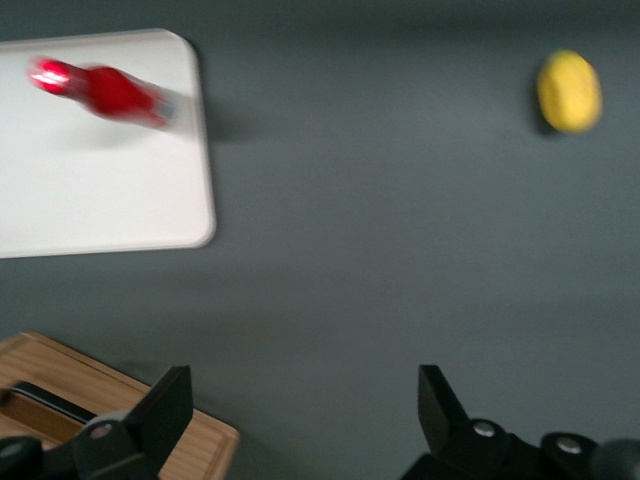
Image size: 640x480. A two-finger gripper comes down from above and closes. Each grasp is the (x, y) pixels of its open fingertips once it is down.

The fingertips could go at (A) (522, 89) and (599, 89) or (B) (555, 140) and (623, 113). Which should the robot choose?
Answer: A

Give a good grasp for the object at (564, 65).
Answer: [[527, 108], [596, 82]]

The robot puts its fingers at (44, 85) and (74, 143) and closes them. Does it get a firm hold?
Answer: No

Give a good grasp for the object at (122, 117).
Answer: [[59, 43], [93, 119]]

